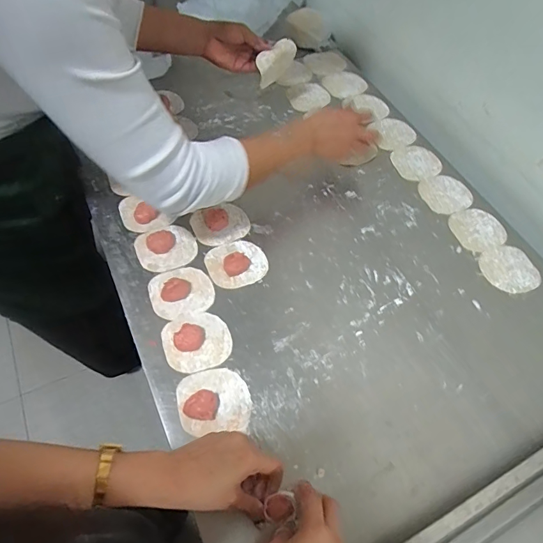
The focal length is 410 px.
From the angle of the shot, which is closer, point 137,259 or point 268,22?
point 137,259

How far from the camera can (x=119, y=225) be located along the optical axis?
63.6 cm

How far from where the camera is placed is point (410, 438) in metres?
0.488

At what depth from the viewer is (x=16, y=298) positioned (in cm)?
72.2

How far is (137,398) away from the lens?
130.3 cm

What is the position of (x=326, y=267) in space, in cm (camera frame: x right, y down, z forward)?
(8.3, -0.6, 61.2)

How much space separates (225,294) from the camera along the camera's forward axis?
579 millimetres

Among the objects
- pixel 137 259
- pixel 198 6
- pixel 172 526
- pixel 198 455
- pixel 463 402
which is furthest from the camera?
pixel 172 526

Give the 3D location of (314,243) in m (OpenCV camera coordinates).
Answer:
(0.068, -0.044, 0.640)

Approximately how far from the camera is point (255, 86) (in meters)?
0.813

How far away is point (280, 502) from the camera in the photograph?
1.371ft

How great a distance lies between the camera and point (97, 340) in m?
1.013

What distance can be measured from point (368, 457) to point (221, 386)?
19.3 cm

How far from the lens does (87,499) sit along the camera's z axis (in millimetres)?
346

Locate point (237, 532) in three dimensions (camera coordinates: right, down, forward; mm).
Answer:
(-36, 282, 440)

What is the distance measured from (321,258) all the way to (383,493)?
0.321 metres

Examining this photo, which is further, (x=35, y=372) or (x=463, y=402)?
(x=35, y=372)

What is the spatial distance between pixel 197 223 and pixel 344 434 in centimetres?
37.2

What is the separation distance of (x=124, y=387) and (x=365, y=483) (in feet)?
3.389

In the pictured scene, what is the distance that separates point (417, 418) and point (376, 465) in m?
0.080

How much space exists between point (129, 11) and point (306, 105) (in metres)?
0.357

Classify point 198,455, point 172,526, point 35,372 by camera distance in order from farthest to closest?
1. point 35,372
2. point 172,526
3. point 198,455

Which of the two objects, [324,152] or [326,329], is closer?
[326,329]
